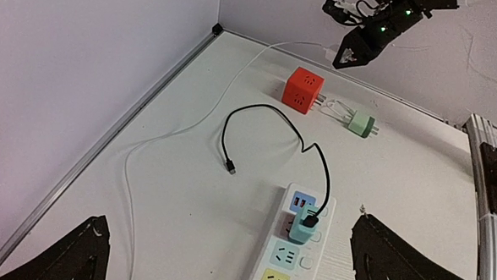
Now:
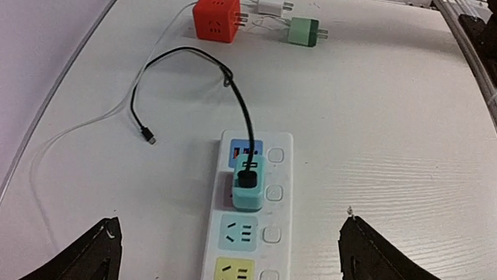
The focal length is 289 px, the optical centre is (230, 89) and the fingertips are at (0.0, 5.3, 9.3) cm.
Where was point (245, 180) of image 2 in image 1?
[310, 222]
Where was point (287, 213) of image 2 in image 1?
[320, 252]
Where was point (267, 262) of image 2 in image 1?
out of view
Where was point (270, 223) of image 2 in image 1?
[307, 255]
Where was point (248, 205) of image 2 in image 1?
[300, 239]
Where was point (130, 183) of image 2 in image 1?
[207, 198]
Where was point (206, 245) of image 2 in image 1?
[260, 258]
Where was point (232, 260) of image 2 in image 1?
[275, 273]
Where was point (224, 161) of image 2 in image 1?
[287, 205]
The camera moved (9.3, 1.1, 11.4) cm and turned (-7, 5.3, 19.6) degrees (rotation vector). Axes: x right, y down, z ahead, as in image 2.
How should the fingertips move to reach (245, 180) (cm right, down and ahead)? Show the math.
In image 1: (310, 222)
Lens distortion: too large to triangulate
Depth by eye ~ 22.0 cm
Right of the camera ~ 1.1 cm
Down from the camera ~ 7.1 cm
Offset = (right, down, depth) - fingertips = (1.1, 7.1, 22.0) - (0.0, 5.3, 9.3) = (1.1, 1.8, 12.7) cm
Between the fingers? no
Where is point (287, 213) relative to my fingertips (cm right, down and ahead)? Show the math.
In image 1: (320, 252)
Lens distortion: too large to triangulate
Depth by eye ~ 25.1 cm
Right of the camera ~ 5.4 cm
Down from the camera ~ 11.6 cm
Offset = (right, down, depth) - fingertips = (5.4, 11.6, 25.1) - (0.0, 5.3, 9.3) = (5.4, 6.3, 15.8) cm
Between the fingers? no
